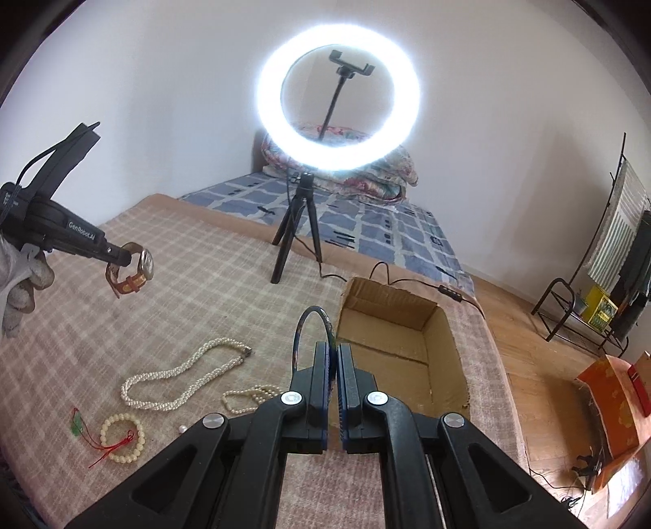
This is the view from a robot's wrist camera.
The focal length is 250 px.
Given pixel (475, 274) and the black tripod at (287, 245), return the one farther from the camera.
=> pixel (475, 274)
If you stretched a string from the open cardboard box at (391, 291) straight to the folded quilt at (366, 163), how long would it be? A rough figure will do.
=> roughly 0.21 m
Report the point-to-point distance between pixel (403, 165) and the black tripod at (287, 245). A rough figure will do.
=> roughly 0.78 m
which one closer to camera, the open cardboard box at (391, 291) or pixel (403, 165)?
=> the open cardboard box at (391, 291)
